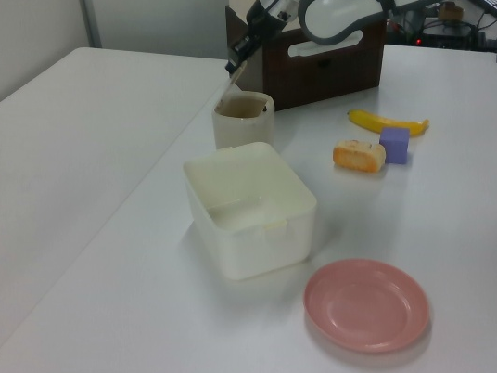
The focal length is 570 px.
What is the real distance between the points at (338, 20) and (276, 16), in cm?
16.8
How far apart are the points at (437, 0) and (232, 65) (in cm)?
44.7
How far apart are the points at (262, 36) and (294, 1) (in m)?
0.098
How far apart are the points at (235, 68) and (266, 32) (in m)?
0.130
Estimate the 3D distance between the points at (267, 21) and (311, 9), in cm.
15.8
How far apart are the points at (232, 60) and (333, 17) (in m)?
0.311
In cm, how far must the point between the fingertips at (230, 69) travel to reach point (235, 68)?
2.0
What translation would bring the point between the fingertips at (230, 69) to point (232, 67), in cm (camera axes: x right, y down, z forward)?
0.4, 0.1, -2.3
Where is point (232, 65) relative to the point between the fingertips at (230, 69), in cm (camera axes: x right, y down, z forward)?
0.4, -0.2, -2.5
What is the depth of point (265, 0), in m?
1.041
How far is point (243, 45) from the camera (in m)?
1.106
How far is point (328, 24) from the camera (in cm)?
92.0
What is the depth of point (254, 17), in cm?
107.9
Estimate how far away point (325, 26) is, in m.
0.923
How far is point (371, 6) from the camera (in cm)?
89.1
